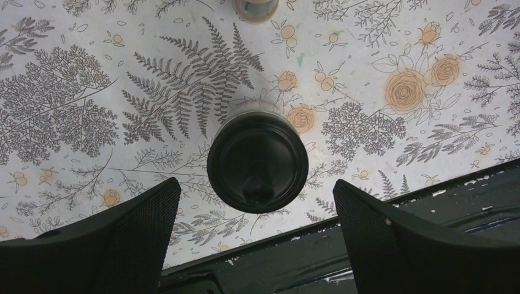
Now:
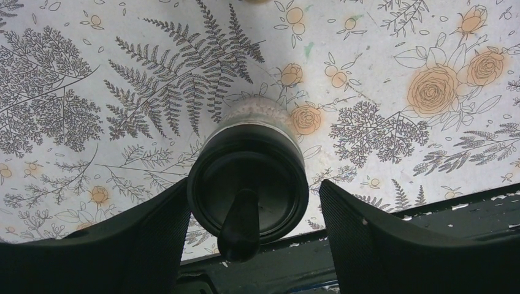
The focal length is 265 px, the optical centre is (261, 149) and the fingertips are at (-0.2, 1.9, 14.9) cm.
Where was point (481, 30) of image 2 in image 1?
[437, 41]
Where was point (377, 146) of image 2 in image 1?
[363, 140]
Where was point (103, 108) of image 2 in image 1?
[120, 115]
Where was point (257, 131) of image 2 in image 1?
[262, 115]
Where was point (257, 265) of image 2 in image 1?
[261, 261]
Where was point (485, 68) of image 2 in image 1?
[445, 71]
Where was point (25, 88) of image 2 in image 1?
[48, 99]
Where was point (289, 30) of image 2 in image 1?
[284, 44]
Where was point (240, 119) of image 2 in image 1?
[245, 111]
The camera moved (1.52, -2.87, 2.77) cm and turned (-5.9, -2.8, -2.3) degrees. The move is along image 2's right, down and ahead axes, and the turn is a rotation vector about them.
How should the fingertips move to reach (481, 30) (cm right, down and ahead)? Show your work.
In image 1: (437, 41)
Lens distortion: small
With the camera's turn undone = (437, 41) rotated by (5.9, 2.8, 2.3) degrees = (471, 11)
Parallax in y = 11 - 30 = -19 px
Pixels from centre = 11 - 149 = -138 px
Depth = (focal length * move down - pixels from centre * move ahead) / parallax = (265 * (-2.87) - (-138) * 2.77) / (-19) = (-760.55 - (-382.26)) / (-19) = -378.29 / (-19) = 19.9 cm
Right of the camera ~ 16.7 cm
Down from the camera ~ -9.1 cm
Offset = (right, down, depth) - fingertips = (16.7, -9.1, 19.9) - (-0.2, 1.9, 14.9) = (16.9, -11.0, 5.0) cm
Between the fingers? no
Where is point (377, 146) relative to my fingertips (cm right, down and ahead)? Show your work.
In image 1: (363, 140)
Lens distortion: small
With the camera's turn undone = (363, 140) rotated by (5.9, 2.8, 2.3) degrees = (380, 117)
Parallax in y = 117 - 146 = -29 px
Pixels from centre = 117 - 149 = -32 px
Depth = (focal length * move down - pixels from centre * move ahead) / parallax = (265 * (-2.87) - (-32) * 2.77) / (-29) = (-760.55 - (-88.64)) / (-29) = -671.91 / (-29) = 23.2 cm
Right of the camera = (x - centre x) * depth / focal length = (377 - 261) * 23.2 / 265 = 10.2 cm
Down from the camera = (y - centre y) * depth / focal length = (146 - 149) * 23.2 / 265 = -0.3 cm
Offset = (right, down, depth) - fingertips = (10.2, -0.3, 23.2) - (-0.2, 1.9, 14.9) = (10.4, -2.2, 8.3) cm
Between the fingers? no
